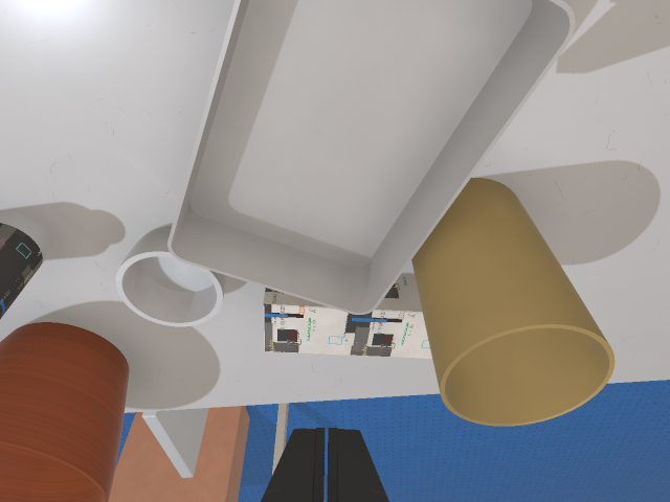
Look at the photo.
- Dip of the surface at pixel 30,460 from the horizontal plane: 79 degrees
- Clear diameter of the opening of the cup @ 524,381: 82 mm
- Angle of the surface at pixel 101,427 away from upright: 10 degrees
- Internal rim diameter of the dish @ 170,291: 67 mm
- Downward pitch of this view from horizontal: 51 degrees
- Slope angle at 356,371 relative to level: 0 degrees
